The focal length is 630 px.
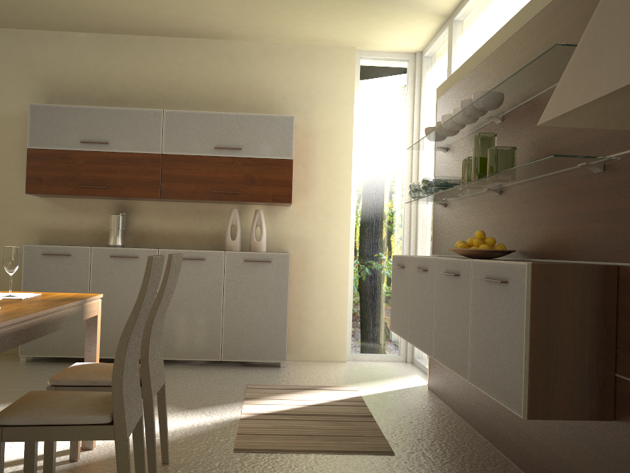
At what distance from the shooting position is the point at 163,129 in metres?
5.51

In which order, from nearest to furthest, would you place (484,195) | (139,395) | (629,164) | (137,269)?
(629,164)
(139,395)
(484,195)
(137,269)

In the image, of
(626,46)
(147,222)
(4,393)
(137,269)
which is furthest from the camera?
(147,222)

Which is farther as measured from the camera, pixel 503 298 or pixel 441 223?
pixel 441 223

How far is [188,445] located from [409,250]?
132 inches

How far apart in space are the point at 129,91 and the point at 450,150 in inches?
121

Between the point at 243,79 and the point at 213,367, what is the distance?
266 cm

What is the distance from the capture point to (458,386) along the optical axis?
4.14 metres

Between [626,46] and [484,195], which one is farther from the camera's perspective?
[484,195]

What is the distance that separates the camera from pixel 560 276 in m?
2.31

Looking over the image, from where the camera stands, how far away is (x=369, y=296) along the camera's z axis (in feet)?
20.0

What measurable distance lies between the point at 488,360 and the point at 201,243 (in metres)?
3.69

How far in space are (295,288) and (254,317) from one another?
565mm

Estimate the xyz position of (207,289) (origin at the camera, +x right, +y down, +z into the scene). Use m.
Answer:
(-0.95, 0.47, 5.51)

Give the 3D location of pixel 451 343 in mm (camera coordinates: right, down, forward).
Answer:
(689, 542, 3191)

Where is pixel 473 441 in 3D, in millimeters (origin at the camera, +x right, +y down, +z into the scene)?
(896, 1162, 3574)

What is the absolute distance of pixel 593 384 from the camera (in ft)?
7.57

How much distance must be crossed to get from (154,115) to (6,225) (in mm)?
1724

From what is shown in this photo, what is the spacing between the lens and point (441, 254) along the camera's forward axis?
465cm

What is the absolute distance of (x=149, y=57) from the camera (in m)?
5.85

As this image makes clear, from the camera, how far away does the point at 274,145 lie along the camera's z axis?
558 cm

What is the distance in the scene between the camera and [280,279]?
557 cm

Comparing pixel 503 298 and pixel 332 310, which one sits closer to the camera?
pixel 503 298
